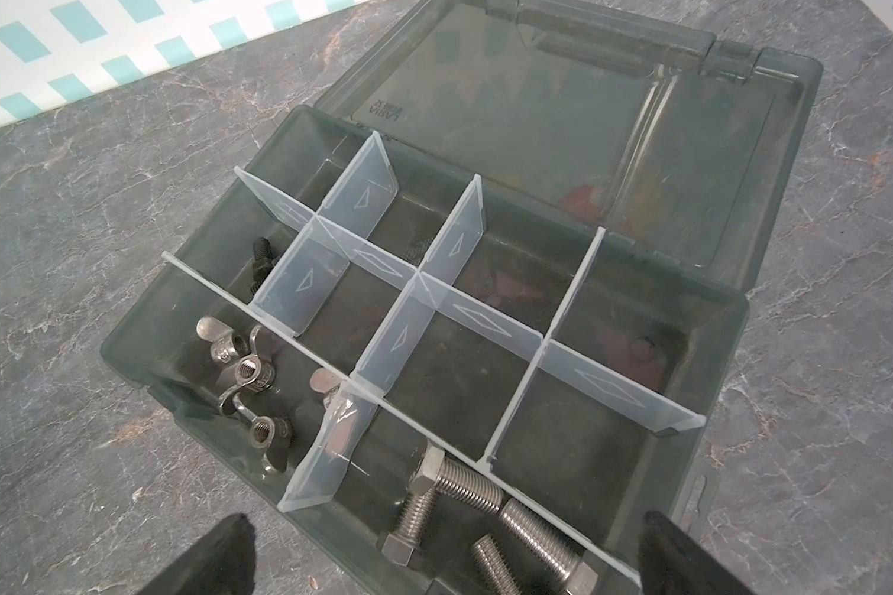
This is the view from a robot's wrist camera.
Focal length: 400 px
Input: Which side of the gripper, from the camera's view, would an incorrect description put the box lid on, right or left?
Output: left
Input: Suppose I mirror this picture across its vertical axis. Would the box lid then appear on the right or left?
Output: left
